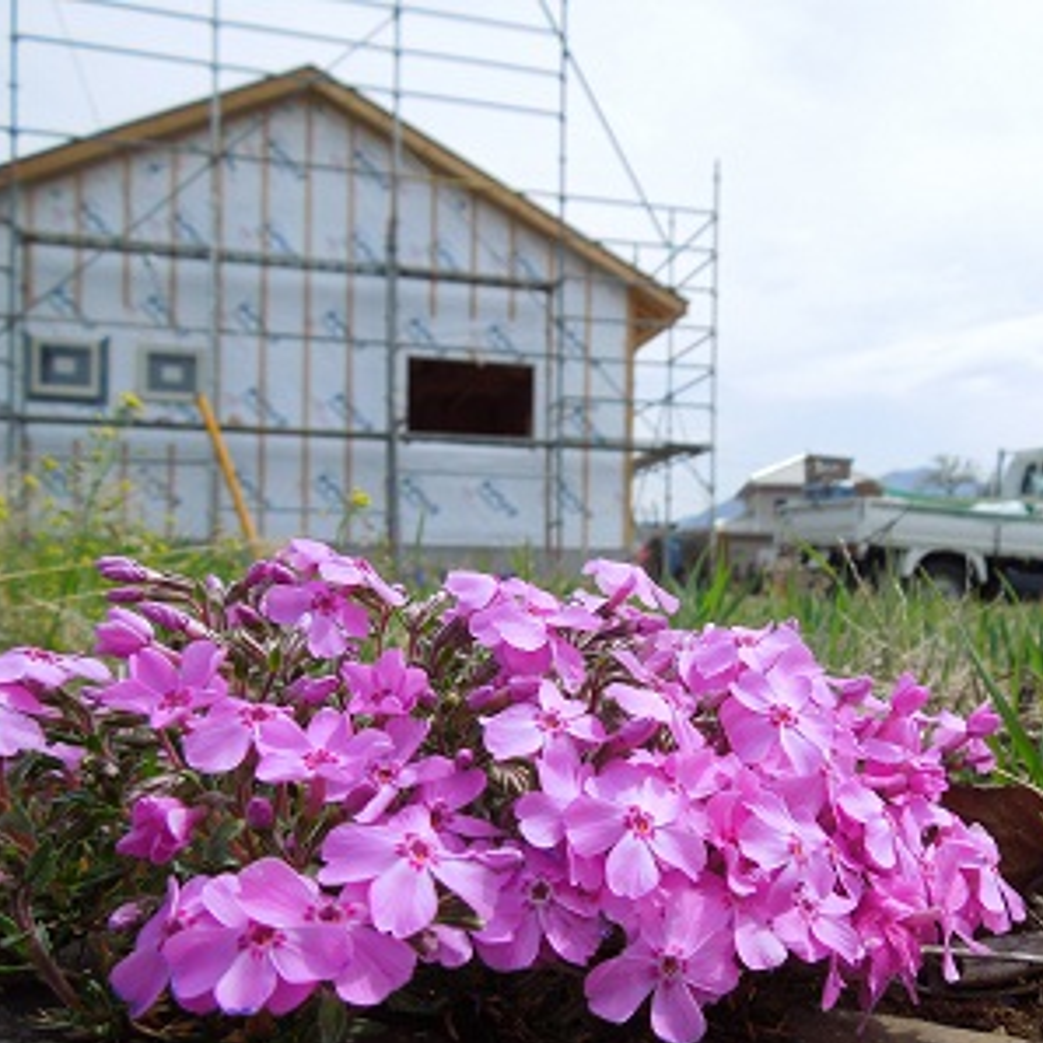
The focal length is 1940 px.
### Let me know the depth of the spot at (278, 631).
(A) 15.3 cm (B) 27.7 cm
(B)

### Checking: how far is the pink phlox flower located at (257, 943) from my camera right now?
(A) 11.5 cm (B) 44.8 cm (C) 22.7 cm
(C)

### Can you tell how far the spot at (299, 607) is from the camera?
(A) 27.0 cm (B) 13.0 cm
(A)

